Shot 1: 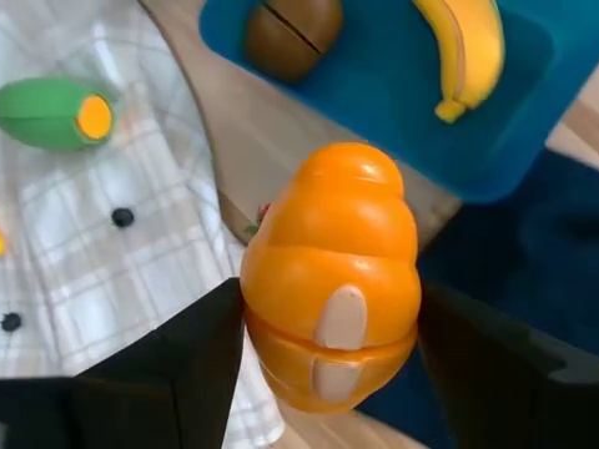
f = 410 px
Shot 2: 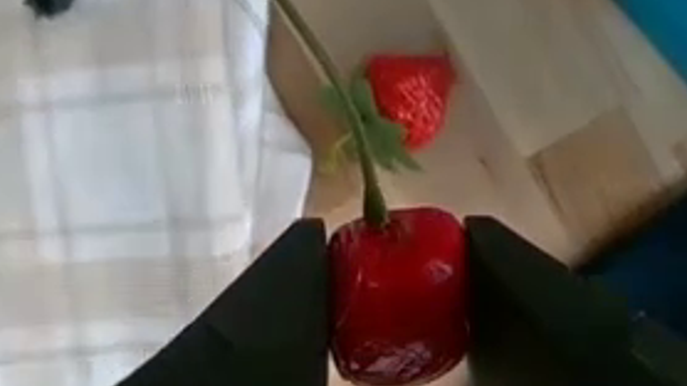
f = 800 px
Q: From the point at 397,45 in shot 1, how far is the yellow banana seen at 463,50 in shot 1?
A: Around 52mm.
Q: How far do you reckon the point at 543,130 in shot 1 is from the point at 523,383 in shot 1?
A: Just about 166mm.
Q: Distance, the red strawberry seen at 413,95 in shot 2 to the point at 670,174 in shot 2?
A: I'd say 97mm.
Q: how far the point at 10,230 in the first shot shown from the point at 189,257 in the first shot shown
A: 172mm or so.
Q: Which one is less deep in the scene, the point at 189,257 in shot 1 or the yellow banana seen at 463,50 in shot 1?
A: The yellow banana seen at 463,50 in shot 1, by the look of it.
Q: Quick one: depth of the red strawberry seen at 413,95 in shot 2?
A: Roughly 238mm from the viewpoint.
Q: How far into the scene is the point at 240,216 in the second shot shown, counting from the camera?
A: Depth: 252mm.
